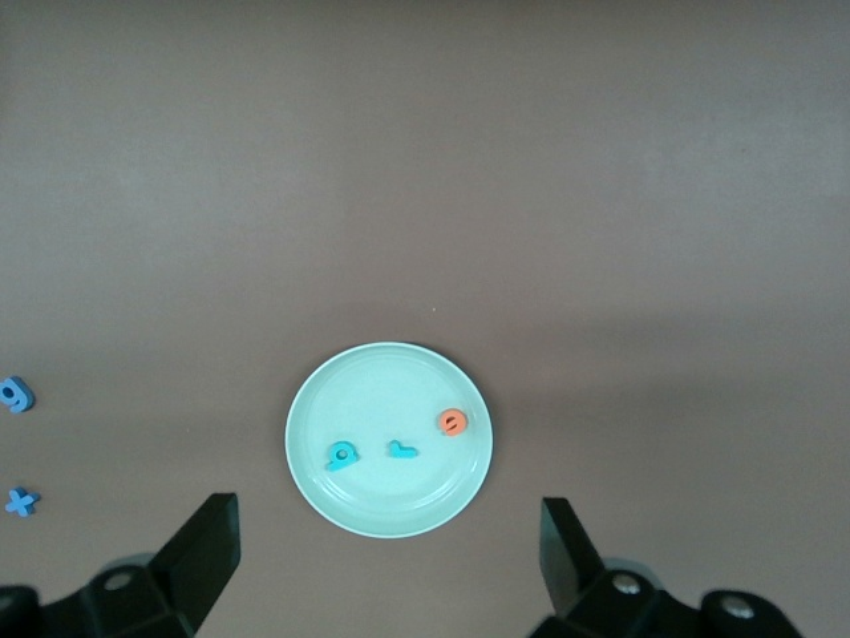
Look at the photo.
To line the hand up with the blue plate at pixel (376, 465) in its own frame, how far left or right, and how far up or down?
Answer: 0.038 meters left / 0.126 meters down
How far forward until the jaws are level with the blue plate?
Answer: 0.341 meters
